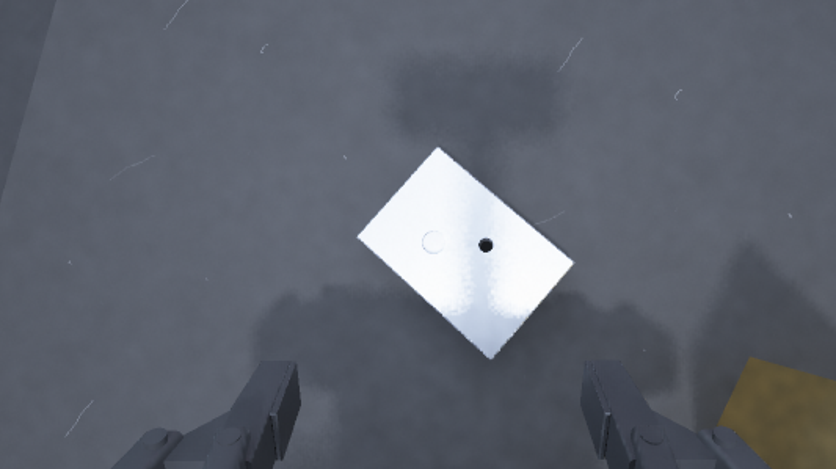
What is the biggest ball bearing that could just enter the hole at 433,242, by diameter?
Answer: About 0.008m
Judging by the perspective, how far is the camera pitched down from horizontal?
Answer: About 80 degrees
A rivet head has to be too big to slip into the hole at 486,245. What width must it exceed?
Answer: About 0.005m
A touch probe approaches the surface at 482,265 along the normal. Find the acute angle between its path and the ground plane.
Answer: About 90 degrees
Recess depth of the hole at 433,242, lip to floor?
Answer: About 0.004m
